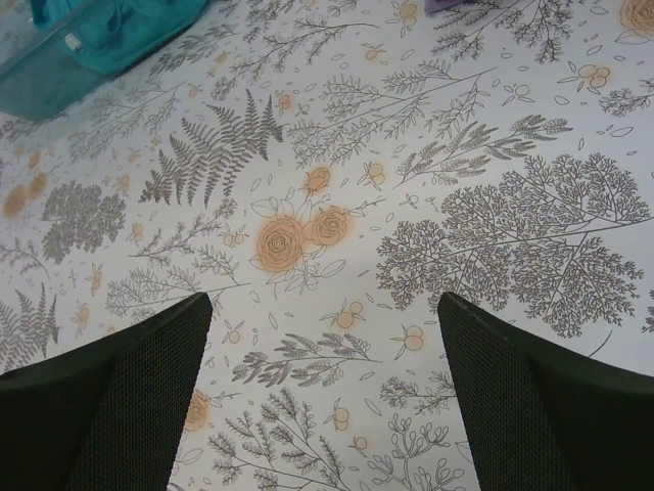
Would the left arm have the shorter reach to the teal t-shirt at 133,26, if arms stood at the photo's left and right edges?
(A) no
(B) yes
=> (B)
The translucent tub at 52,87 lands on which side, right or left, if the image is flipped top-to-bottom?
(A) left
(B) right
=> (A)
